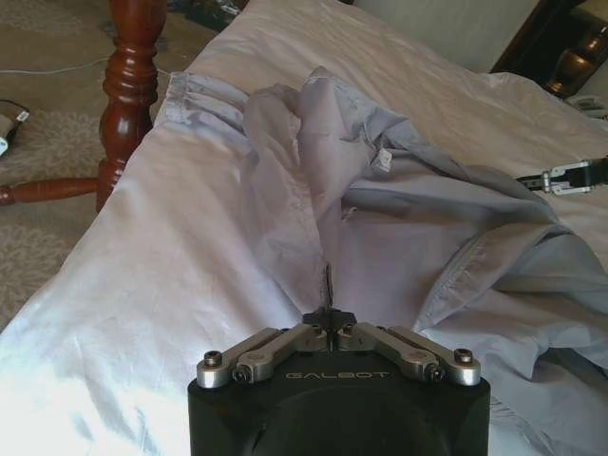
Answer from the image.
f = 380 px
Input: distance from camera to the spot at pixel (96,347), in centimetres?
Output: Around 20.6 cm.
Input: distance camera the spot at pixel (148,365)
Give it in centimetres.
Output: About 20.9 cm from the camera.
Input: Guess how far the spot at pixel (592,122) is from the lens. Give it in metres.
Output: Around 1.653 m.
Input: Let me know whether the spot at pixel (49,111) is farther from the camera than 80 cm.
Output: yes
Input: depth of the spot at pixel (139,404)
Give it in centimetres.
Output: Its depth is about 19.9 cm.
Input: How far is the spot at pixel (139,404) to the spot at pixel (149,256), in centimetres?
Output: My estimate is 9.3 cm.
